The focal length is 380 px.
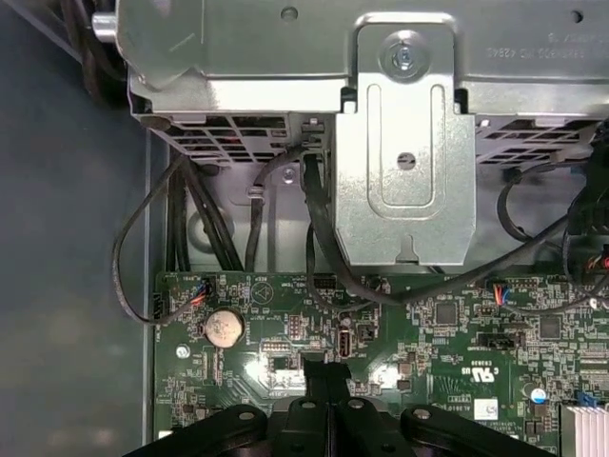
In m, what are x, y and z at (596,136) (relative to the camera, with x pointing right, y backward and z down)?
(0.112, -0.142, -0.037)

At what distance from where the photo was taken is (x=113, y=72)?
0.136 metres

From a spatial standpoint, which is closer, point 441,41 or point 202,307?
point 441,41

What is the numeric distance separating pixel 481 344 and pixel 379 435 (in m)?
0.145

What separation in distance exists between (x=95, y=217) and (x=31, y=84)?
0.055 metres

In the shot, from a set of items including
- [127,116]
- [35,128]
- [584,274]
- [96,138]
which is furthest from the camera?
[584,274]

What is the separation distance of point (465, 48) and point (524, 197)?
0.130m

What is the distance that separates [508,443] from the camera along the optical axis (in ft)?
0.292

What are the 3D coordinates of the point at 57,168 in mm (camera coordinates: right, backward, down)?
(-88, -133, -24)

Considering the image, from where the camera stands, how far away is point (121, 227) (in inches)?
6.99

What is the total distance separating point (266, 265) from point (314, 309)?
0.130 feet

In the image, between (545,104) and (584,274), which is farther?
(584,274)

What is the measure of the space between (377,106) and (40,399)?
15.0 cm

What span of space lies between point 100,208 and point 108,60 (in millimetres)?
61

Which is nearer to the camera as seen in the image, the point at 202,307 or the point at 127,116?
the point at 127,116

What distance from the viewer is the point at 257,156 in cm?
20.3

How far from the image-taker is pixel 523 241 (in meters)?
0.200

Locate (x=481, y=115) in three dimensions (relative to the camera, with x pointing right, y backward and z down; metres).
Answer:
(0.064, -0.135, -0.043)

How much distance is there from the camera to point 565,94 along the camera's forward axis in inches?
5.25

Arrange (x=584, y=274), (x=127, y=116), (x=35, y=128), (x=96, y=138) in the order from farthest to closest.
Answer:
(x=584, y=274)
(x=127, y=116)
(x=96, y=138)
(x=35, y=128)

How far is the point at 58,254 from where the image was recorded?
0.133m

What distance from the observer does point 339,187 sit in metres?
0.131

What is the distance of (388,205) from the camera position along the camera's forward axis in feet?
0.426
